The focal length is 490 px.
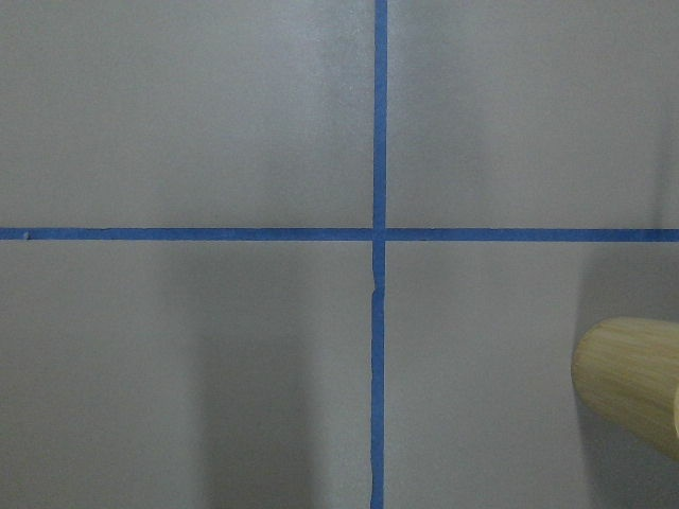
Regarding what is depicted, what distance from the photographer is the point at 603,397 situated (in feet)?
1.080

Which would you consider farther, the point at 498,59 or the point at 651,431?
the point at 498,59

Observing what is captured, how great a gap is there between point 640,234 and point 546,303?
90 mm

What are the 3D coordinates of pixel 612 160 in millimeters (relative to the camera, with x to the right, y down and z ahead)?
(212, -72, 382)

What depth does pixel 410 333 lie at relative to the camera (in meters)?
0.384

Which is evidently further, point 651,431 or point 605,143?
point 605,143

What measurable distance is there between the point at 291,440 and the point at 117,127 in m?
0.289

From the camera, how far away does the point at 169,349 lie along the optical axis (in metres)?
0.392

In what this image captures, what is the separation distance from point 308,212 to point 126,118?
0.552 feet

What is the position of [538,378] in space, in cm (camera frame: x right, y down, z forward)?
(15.2, 9.7, 37.8)

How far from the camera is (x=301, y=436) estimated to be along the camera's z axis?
0.384 m

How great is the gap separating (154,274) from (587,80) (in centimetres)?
37.6

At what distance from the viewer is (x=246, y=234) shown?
39.3 centimetres

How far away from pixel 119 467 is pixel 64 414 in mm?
62

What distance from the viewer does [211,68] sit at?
399 millimetres

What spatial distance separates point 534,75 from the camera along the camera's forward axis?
15.24 inches

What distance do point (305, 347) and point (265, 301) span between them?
0.048m

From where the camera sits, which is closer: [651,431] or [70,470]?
[651,431]

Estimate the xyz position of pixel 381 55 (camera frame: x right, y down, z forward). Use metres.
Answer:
(0.033, -0.158, 0.394)

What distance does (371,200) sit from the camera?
0.389 metres

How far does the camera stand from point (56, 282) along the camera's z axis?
0.398m
